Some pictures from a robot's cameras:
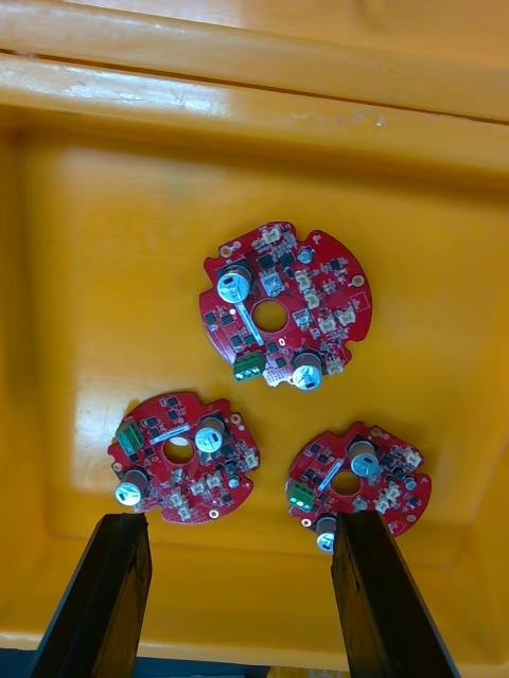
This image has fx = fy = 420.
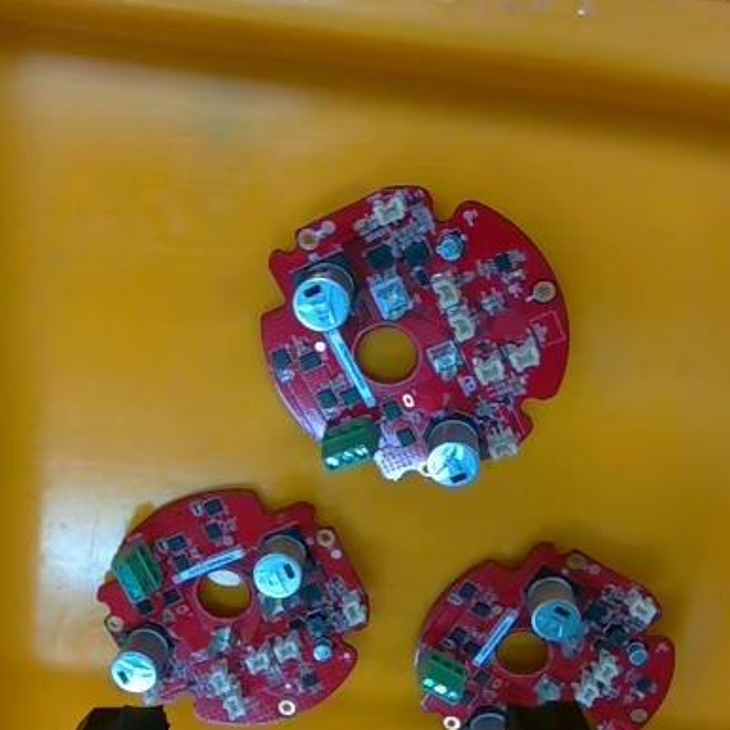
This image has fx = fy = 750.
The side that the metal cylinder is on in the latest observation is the left.
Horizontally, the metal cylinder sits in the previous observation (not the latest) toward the left.
